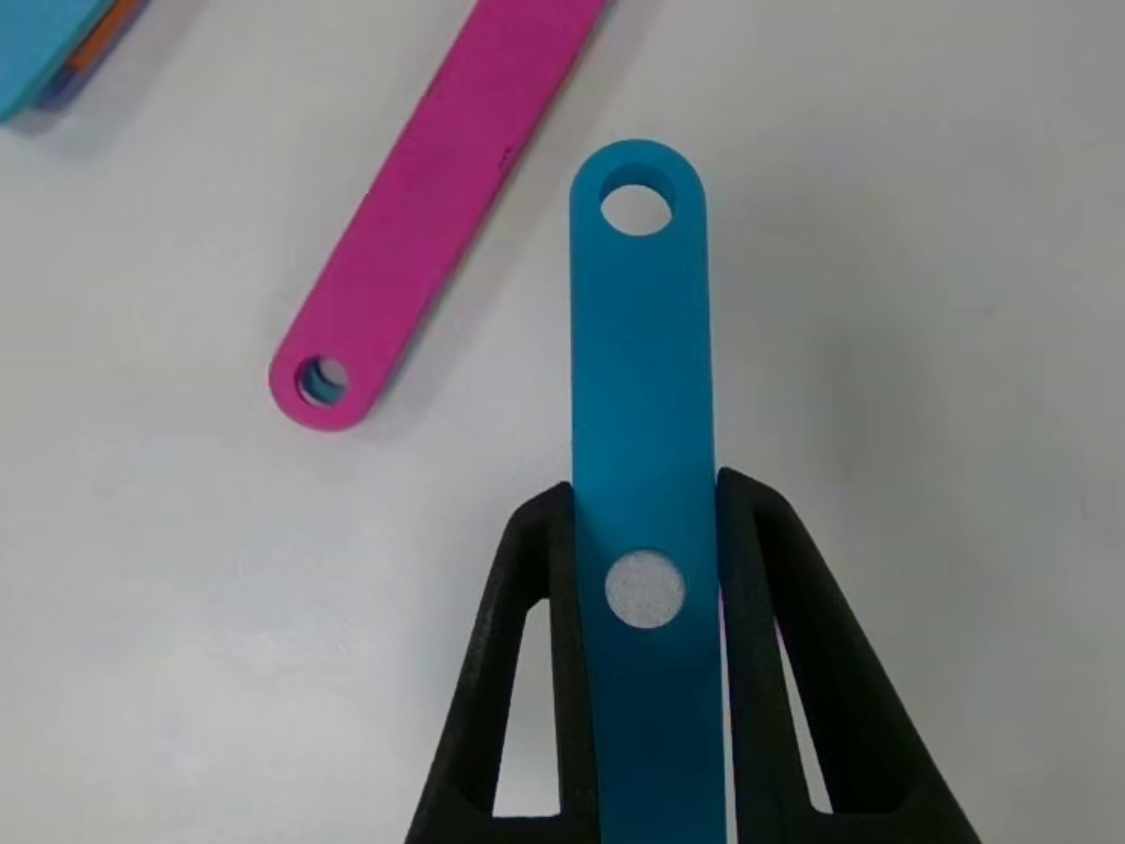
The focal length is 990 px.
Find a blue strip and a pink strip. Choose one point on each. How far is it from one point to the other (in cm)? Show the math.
Blue strip: pixel (639, 277), depth ≈ 12.9 cm
Pink strip: pixel (458, 138), depth ≈ 18.0 cm
Offset in the image plane ≈ 5.0 cm
Depth offset = 18.0 − 12.9 = 5.1 cm
Total distance = √(offset in the image plane² + depth offset²) = √(5.0² + 5.1²) = 7.1 cm
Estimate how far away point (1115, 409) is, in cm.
20.6
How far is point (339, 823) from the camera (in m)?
0.199
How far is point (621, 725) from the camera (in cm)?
12.1
